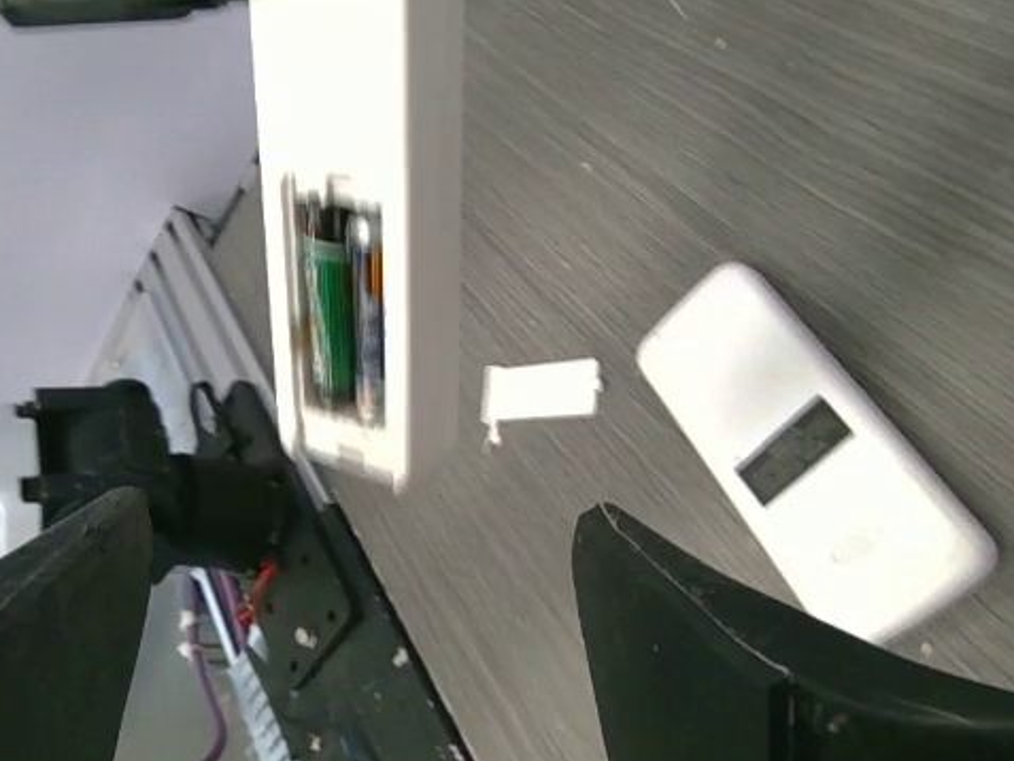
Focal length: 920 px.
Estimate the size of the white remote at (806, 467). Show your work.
Real size ≈ 13.3 cm
Endpoints: (670, 310), (932, 612)
Apparent size = √((932 − 670)² + (612 − 310)²) = 400 px
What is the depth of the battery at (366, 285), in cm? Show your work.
Real size ≈ 4.0 cm
Endpoints: (362, 211), (374, 423)
Apparent size = √((374 − 362)² + (423 − 211)²) = 212 px
Distance = focal length × real size ÷ apparent size = 920 × 4.0 ÷ 212 = 17.4 cm
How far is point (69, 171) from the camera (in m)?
0.688
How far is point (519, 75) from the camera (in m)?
0.454
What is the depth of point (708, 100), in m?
0.365
